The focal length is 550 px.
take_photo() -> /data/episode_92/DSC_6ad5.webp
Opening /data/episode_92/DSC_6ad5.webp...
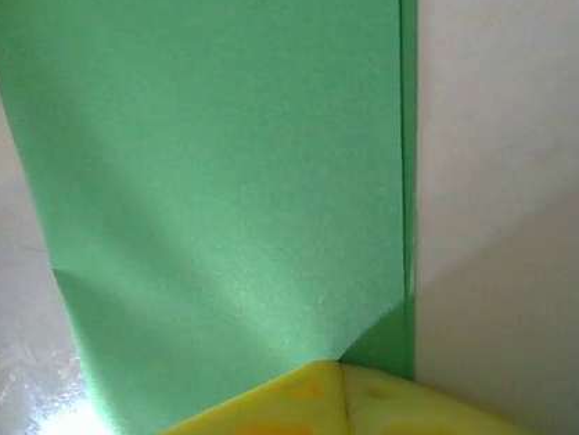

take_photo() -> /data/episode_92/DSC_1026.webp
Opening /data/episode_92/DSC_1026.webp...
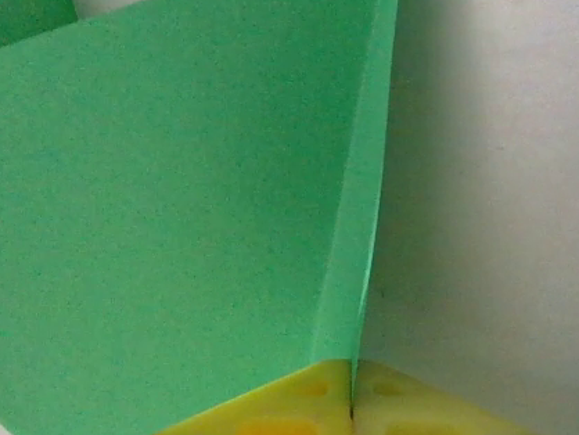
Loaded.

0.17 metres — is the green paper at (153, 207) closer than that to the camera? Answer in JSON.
{"result": true}
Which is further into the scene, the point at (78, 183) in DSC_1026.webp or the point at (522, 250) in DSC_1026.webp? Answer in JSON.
{"result": "point at (78, 183) in DSC_1026.webp"}
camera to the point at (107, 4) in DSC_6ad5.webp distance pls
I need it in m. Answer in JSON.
{"result_m": 0.08}
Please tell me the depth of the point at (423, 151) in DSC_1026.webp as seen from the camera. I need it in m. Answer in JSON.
{"result_m": 0.08}
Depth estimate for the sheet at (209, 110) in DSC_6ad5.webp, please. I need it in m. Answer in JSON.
{"result_m": 0.08}
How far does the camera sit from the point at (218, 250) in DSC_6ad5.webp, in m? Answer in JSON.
{"result_m": 0.09}
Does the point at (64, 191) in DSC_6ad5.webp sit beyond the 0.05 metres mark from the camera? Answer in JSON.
{"result": true}
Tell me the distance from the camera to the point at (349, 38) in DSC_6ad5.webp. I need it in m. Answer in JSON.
{"result_m": 0.06}
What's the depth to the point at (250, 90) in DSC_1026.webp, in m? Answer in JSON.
{"result_m": 0.09}
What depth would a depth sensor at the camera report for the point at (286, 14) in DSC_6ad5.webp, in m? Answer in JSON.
{"result_m": 0.06}
